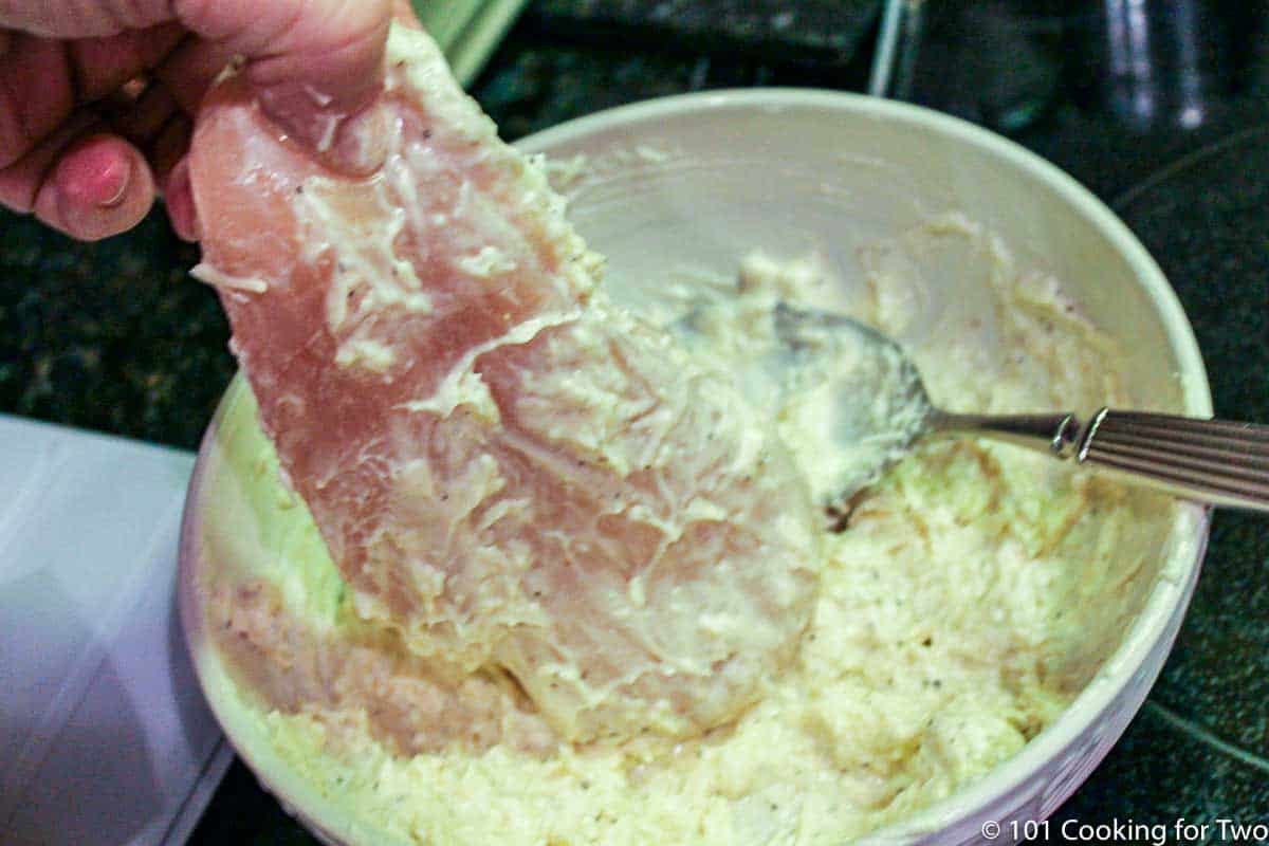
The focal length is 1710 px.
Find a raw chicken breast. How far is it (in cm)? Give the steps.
Location: (501, 418)
Edge pixels: (222, 83), (740, 706)
Span in pixels = sqrt((740 - 222)**2 + (706 - 83)**2) = 810 px
Real span ~ 15.5 cm
Distance = focal length * real span / span in pixels = 1710 * 15.5 / 810 = 32.7 cm
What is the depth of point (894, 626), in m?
0.36
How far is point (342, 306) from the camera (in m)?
0.31
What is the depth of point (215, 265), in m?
0.31
